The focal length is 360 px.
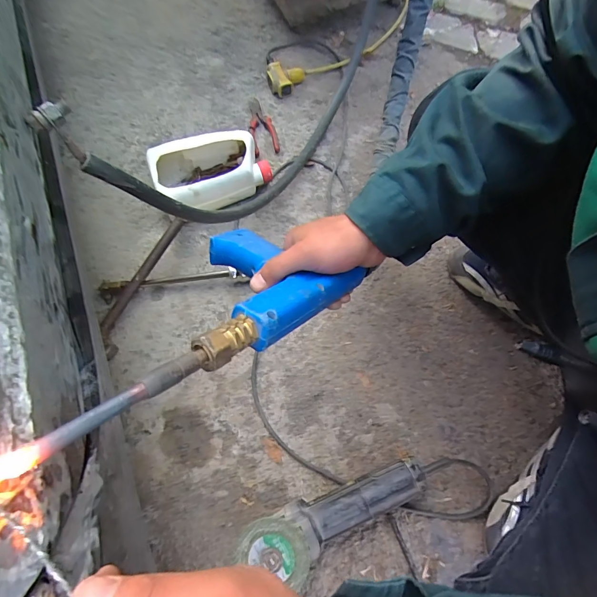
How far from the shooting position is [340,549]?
1.768 ft

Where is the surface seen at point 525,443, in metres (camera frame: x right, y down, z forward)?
(0.372, 0.237, 0.584)

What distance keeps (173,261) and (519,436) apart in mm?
708

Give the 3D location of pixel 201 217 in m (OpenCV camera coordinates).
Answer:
(-0.155, -0.129, 0.569)

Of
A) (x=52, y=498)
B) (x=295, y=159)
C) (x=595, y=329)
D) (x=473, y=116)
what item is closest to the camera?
(x=52, y=498)

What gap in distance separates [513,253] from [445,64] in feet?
2.56

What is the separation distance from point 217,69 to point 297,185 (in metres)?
0.44

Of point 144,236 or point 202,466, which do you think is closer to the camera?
point 202,466

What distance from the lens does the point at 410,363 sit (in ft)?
2.08

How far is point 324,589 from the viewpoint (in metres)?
0.52

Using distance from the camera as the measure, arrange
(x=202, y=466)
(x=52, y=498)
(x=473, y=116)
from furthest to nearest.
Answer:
(x=202, y=466) → (x=473, y=116) → (x=52, y=498)

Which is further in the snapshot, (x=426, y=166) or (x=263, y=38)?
(x=263, y=38)

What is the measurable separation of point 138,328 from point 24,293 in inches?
18.29

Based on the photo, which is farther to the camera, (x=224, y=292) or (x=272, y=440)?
(x=224, y=292)

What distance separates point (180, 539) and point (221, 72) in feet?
3.39

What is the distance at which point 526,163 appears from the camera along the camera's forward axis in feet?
1.02

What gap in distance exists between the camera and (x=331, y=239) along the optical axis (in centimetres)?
32.6

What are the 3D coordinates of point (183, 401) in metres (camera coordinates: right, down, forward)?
(-0.205, 0.182, 0.631)

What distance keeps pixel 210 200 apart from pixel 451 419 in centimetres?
60.5

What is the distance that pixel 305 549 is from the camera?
47.2 centimetres

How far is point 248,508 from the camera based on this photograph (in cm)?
56.6

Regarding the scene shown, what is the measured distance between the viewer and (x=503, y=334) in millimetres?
643

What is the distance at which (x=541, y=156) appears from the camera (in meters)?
0.31
